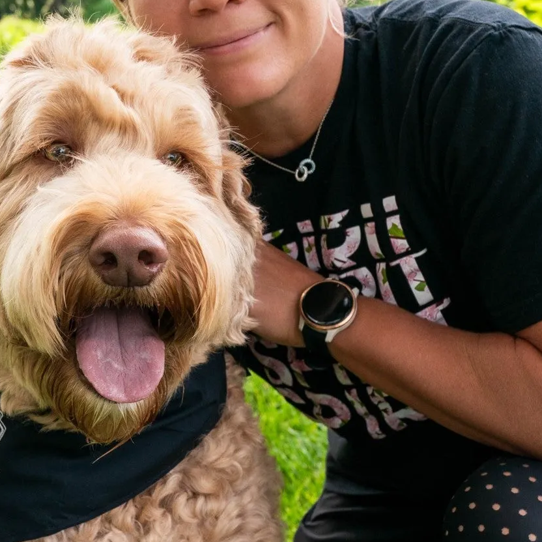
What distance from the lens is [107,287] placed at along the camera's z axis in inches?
60.3

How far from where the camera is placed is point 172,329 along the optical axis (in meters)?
1.69

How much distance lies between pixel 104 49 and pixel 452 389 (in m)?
0.92

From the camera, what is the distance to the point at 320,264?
205 centimetres

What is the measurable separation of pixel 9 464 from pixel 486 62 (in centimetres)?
117

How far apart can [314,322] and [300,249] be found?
0.26 m

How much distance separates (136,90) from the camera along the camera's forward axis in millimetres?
1755

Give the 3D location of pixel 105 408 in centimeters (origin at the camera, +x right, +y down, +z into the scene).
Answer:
(-29, 24, 167)

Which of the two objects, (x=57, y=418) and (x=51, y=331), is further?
(x=57, y=418)

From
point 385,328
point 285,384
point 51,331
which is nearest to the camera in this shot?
point 51,331

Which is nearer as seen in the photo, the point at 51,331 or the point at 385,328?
the point at 51,331

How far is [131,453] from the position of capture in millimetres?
1823

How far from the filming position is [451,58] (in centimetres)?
182

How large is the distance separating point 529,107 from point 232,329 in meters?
0.68

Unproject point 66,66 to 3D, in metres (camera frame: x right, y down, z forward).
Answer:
(-0.39, -0.39, 1.78)

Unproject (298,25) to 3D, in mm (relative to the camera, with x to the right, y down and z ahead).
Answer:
(55, -495, 1893)

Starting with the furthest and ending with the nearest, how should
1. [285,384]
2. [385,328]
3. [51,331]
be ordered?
[285,384] → [385,328] → [51,331]

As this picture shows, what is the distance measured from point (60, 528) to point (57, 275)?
0.55 m

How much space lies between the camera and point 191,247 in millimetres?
1587

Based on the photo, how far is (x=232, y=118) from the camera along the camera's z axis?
2.13 metres

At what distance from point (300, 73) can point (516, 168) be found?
53cm

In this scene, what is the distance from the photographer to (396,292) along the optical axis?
78.4 inches
